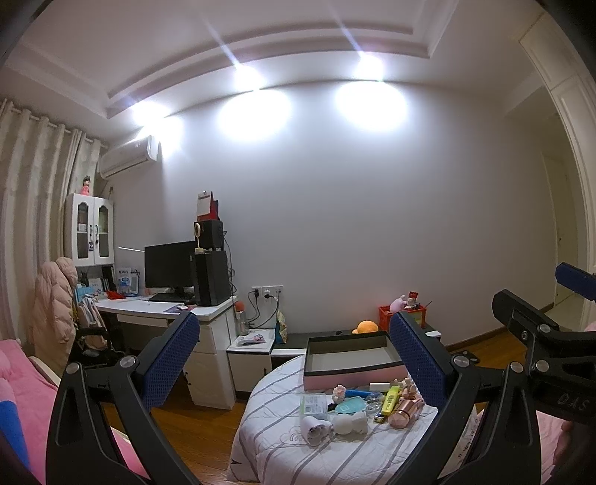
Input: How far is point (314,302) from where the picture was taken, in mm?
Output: Approx. 1683 mm.
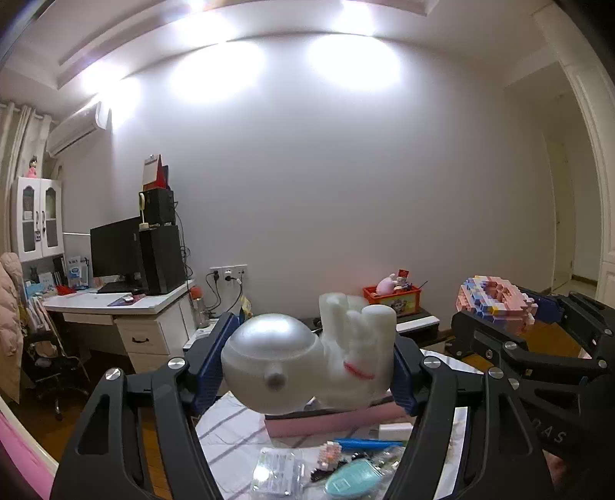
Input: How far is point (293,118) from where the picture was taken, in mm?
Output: Approx. 1346 mm.
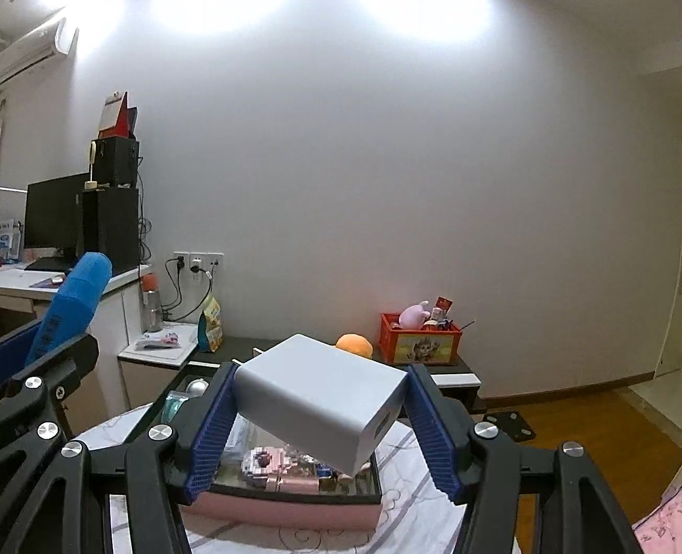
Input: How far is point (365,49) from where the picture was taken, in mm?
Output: Approx. 1214 mm.
